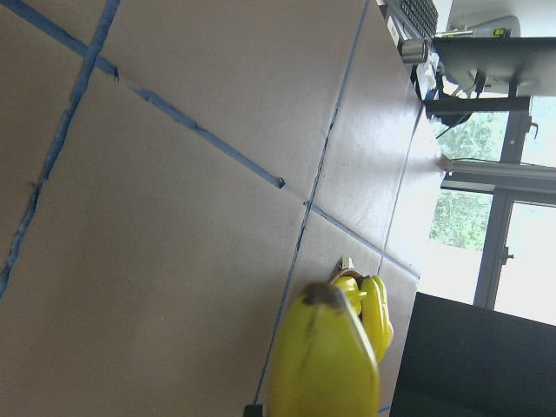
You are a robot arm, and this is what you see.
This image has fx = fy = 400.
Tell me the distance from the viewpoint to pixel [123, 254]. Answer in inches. About 15 inches from the camera.
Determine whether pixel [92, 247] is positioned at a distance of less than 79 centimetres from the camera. yep
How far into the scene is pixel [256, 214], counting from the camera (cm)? 53 centimetres, roughly.
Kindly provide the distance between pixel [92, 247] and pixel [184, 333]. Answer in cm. Best guess: 16 centimetres.
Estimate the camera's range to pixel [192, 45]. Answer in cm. Close to 40 centimetres.
